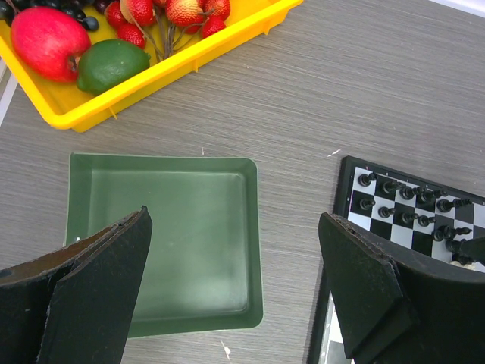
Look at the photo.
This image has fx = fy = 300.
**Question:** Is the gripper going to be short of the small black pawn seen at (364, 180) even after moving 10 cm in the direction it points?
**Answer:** Yes

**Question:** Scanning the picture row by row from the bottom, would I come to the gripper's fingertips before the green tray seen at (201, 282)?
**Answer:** No.

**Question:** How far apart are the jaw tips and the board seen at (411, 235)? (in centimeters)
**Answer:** Estimated at 34.3 cm.

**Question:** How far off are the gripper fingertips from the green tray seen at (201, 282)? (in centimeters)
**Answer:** Distance is 23.1 cm.

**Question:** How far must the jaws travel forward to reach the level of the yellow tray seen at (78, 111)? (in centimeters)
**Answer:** Close to 17.8 cm.

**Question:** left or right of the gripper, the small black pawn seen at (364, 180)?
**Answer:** I'm going with right.

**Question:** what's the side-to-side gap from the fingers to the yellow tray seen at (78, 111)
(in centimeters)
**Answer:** 16.9 cm to the left to line up with the yellow tray seen at (78, 111).

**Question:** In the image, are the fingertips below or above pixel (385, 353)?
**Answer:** The fingertips appear above pixel (385, 353) in the image.

